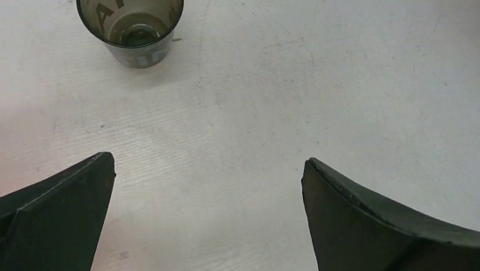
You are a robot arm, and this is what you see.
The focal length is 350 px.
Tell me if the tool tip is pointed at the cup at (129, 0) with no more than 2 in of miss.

no

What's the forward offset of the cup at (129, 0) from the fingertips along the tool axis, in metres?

0.237 m

